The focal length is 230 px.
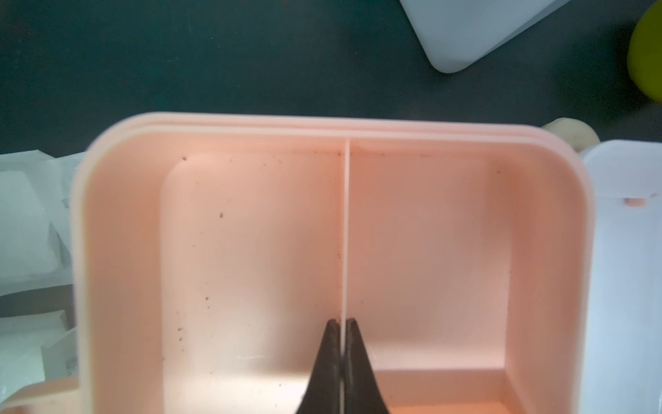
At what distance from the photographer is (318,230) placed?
10.8cm

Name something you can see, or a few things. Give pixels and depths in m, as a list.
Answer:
- peach tray (251,251): 0.106 m

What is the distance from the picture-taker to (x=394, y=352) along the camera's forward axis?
0.114 m

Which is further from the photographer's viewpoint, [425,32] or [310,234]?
[425,32]

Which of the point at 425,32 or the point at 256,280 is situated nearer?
the point at 256,280

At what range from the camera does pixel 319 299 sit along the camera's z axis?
110 mm

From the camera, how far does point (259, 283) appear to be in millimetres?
107

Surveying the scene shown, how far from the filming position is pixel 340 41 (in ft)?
0.656

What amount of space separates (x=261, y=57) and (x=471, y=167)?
182 mm

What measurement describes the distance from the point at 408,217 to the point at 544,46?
243mm

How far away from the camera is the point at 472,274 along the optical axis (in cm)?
11.2

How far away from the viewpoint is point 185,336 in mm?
109

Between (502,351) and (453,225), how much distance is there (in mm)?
65

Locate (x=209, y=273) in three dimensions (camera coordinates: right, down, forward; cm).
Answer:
(-5.8, 3.0, 10.6)

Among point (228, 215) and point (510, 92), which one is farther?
point (510, 92)

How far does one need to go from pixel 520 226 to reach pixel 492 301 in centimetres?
3.7

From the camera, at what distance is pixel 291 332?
111 millimetres

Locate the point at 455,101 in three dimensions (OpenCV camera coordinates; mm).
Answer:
(109, -86, 213)
